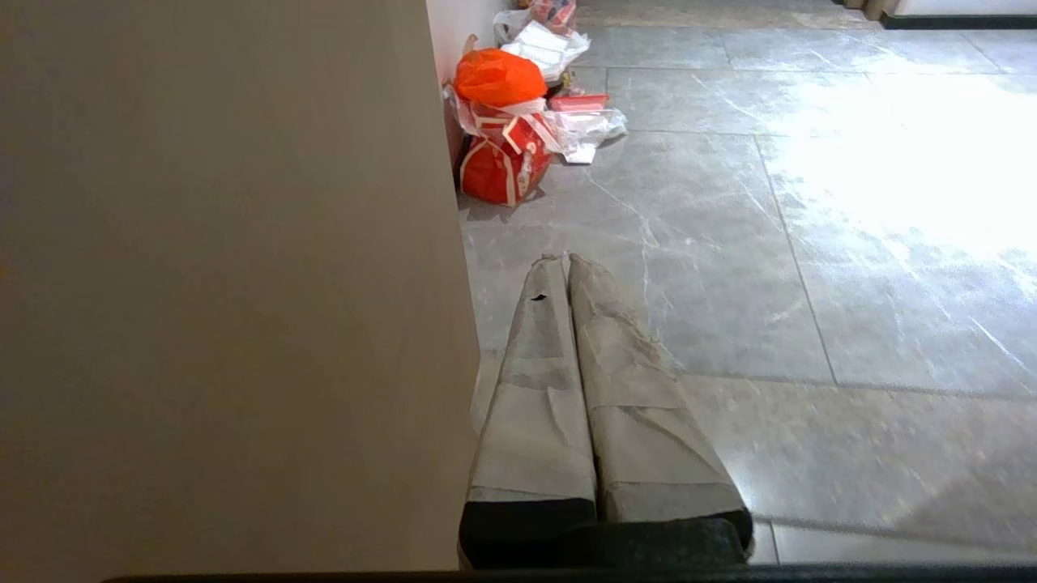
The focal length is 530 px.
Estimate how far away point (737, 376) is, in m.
0.907
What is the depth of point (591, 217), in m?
1.220
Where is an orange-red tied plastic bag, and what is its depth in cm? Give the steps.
Location: (498, 79)
Opposite edges: (457, 68), (546, 90)
Size in pixels = √((546 - 457)² + (90 - 68)²) = 92 px
Physical size ≈ 19.5 cm
Depth = focal length · physical size / size in pixels = 530 · 19.5 / 92 = 112.3 cm
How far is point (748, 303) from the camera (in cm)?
102.0
